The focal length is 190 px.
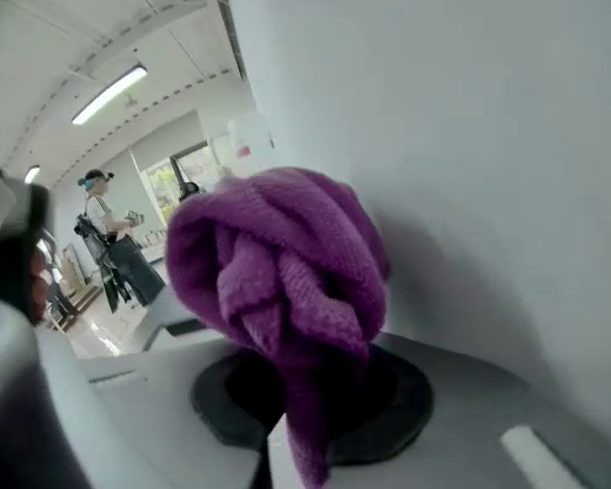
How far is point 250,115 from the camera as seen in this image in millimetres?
1025

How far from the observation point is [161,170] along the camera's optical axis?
3.562 metres

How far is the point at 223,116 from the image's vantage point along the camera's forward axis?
120.47 inches

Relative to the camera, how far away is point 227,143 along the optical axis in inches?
124.36

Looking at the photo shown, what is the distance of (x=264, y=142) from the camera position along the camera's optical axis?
1.094 meters

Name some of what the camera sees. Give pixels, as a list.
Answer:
- cloth (282, 271)

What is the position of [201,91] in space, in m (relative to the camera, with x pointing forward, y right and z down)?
(2.795, -2.137, -2.943)

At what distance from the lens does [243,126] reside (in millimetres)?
1039

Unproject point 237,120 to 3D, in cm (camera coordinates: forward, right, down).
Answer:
(102.3, -45.3, -78.2)

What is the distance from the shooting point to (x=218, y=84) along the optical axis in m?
2.791

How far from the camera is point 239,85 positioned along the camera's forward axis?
2.862m
